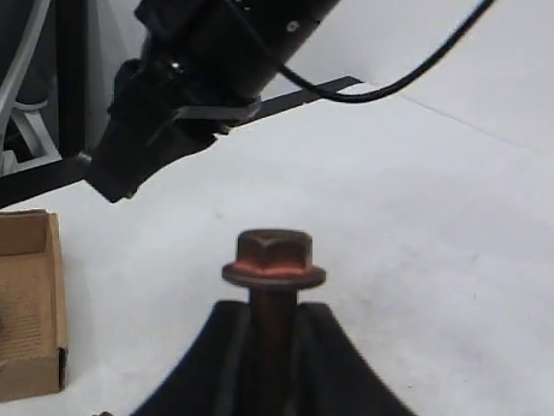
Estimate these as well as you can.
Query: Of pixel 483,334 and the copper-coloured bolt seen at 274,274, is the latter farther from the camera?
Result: No
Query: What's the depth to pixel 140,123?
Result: 283 millimetres
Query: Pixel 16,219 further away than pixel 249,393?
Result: Yes
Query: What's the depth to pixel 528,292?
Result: 560 millimetres
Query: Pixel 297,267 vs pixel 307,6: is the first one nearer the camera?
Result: Yes
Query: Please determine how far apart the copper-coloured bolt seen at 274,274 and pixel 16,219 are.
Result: 439 millimetres
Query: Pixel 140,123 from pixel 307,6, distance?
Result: 96 millimetres
